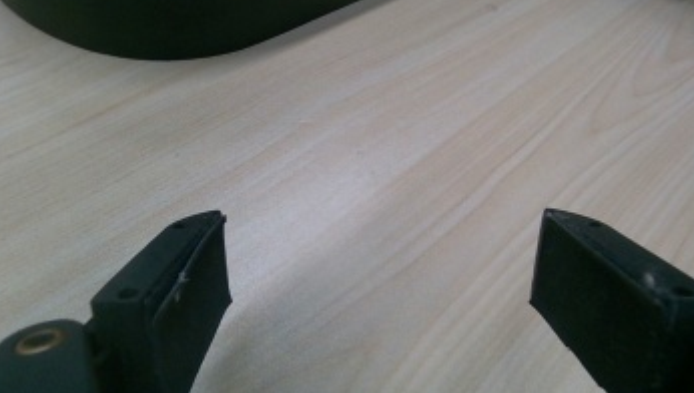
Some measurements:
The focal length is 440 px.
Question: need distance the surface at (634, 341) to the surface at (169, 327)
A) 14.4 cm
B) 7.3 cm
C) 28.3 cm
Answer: B

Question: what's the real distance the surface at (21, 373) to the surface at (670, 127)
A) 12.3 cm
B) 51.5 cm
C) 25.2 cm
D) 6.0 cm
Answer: C

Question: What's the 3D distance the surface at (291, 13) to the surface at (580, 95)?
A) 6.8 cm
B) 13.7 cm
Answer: B

